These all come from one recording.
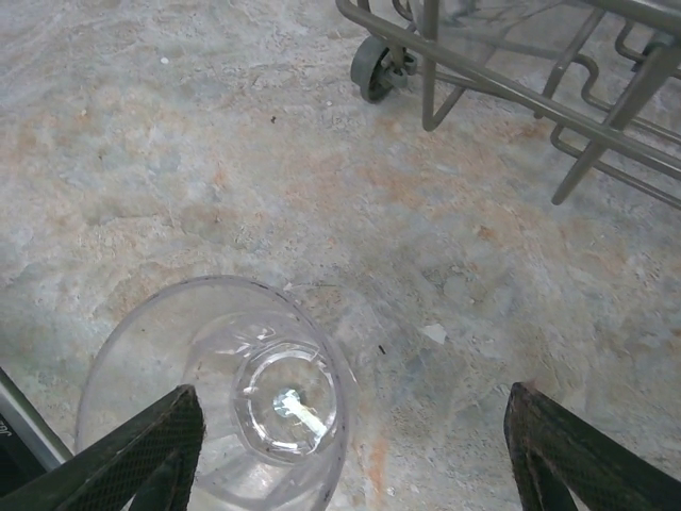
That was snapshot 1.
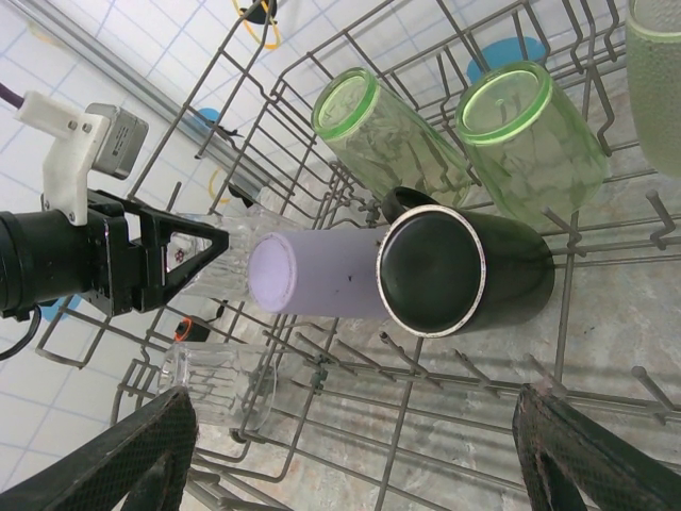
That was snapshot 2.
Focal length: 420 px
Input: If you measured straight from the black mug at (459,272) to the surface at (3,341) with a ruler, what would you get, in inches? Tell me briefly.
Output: roughly 27.5 in
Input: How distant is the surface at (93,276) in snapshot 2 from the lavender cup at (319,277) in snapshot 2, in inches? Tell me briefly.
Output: Around 5.9 in, point to point.
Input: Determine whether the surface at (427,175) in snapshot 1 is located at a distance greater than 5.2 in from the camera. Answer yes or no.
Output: yes
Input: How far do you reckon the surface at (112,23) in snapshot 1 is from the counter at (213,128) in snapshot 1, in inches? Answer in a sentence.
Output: My estimate is 5.1 in.
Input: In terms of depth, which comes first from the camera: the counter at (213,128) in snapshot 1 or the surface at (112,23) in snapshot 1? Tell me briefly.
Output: The counter at (213,128) in snapshot 1, I think.
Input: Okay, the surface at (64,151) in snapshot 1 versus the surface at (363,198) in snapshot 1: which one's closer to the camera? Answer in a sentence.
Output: The surface at (363,198) in snapshot 1 is in front.
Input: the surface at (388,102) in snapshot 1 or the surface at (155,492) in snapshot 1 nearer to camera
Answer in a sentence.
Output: The surface at (155,492) in snapshot 1 sits closer.
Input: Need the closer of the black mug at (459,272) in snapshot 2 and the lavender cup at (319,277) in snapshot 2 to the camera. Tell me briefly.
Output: Closer: the black mug
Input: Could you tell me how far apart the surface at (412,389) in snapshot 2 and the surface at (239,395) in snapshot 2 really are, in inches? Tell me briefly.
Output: Roughly 6.7 in.
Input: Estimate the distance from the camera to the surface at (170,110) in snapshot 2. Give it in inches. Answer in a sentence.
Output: Its depth is about 30.1 in.
